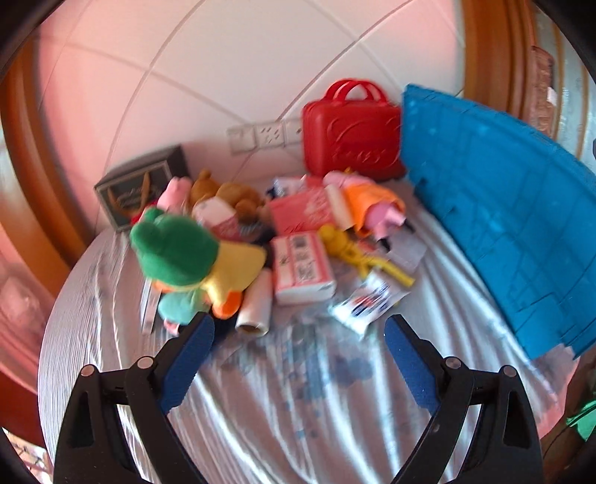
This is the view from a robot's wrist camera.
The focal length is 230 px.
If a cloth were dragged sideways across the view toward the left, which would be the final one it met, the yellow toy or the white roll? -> the white roll
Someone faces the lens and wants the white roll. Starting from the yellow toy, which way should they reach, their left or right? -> right
